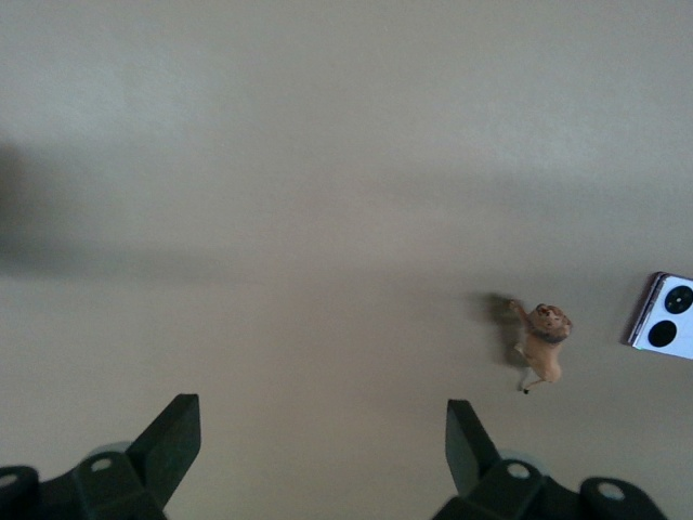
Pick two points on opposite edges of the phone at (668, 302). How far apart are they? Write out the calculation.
Actual span ~ 8.9 cm
Edge pixels: (659, 352), (674, 274)
Span in the image = sqrt((674 - 659)**2 + (352 - 274)**2) = 79 px
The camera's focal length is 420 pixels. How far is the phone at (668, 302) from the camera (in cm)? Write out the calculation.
Depth = focal length * actual span / span in the image = 420 * 8.9 / 79 = 47.3 cm
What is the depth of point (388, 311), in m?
0.433
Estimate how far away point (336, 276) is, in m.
0.420
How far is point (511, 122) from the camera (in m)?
0.389
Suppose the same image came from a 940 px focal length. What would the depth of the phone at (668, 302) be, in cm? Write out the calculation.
Depth = focal length * actual span / span in the image = 940 * 8.9 / 79 = 105.9 cm
